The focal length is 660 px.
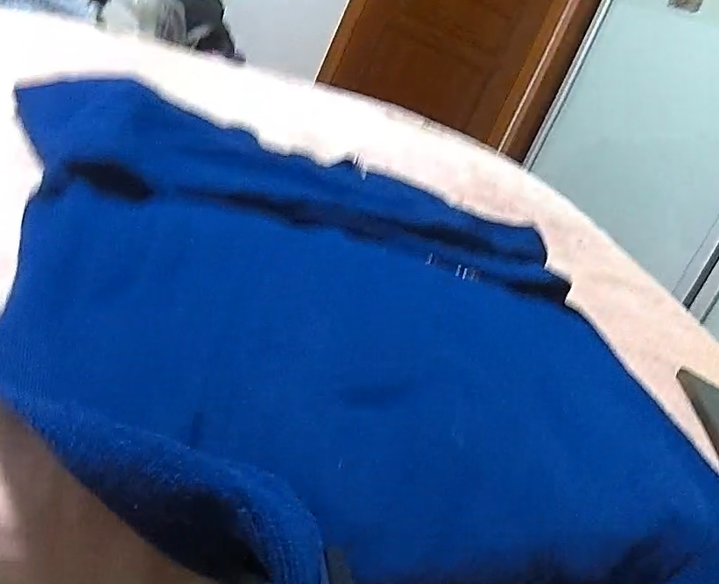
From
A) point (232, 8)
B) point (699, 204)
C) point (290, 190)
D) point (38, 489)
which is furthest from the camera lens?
point (232, 8)

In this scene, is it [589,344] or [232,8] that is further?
[232,8]

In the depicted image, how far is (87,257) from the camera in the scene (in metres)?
0.280

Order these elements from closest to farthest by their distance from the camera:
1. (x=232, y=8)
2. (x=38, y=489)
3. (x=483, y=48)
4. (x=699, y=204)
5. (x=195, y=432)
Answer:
(x=38, y=489) → (x=195, y=432) → (x=699, y=204) → (x=232, y=8) → (x=483, y=48)

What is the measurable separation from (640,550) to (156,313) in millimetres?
241

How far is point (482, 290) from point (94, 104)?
29.8 centimetres

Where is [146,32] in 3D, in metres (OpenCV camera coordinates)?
(-0.686, -0.900, 2.008)

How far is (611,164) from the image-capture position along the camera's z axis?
1.492 m

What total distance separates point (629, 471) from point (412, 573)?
0.168m

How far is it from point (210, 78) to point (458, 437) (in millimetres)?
670

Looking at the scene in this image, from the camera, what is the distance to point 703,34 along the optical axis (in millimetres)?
1259

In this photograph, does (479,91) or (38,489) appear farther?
(479,91)

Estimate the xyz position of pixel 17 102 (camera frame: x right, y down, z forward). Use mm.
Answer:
(-243, -149, 420)

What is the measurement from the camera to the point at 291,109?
790 mm

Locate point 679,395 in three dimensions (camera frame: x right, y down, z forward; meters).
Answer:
(0.264, 0.075, 0.486)

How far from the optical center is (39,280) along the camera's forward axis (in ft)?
0.812

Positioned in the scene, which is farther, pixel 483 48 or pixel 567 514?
pixel 483 48

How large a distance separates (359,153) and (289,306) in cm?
43.5

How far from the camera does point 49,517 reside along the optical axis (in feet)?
0.592

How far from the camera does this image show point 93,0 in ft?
6.253

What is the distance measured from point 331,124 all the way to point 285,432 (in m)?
0.622

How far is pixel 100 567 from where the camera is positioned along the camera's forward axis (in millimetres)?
186

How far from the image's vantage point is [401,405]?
286 mm
